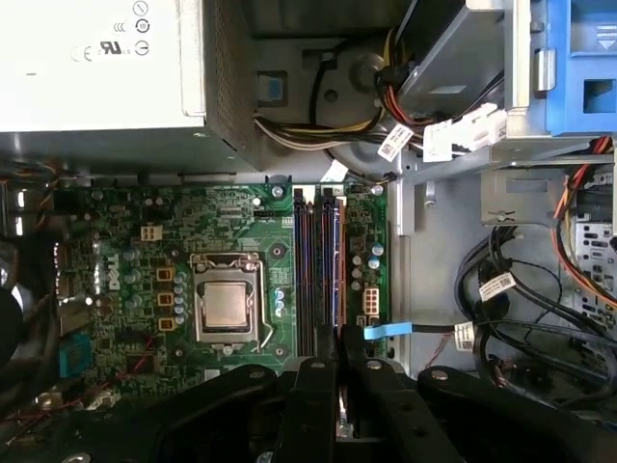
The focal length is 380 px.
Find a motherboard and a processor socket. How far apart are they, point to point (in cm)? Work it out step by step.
Motherboard: at (198, 282), depth ~ 27.5 cm
Processor socket: at (228, 280), depth ~ 27.6 cm
Offset in the image plane ~ 2.2 cm
Depth offset = 27.6 - 27.5 = 0.1 cm
Straight-line distance = sqrt(offset in the image plane**2 + depth offset**2) = sqrt(2.2**2 + 0.1**2) = 2.2 cm
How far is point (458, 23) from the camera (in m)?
0.140
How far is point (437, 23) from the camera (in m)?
0.161
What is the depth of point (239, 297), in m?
0.276
